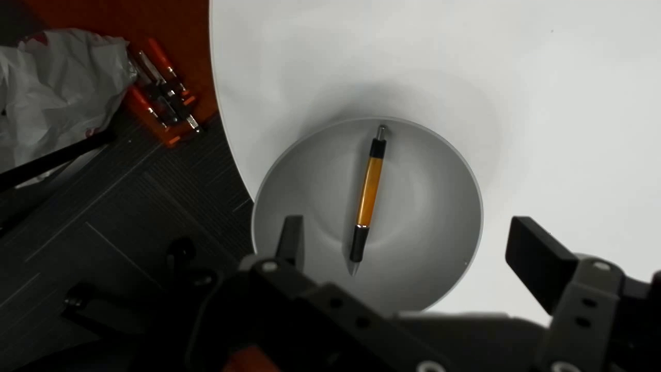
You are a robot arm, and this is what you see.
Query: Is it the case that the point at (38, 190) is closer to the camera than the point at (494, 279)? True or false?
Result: false
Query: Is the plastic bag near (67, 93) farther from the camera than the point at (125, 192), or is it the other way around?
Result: point at (125, 192)
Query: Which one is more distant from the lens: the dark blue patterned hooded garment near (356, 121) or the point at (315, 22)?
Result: not in this picture
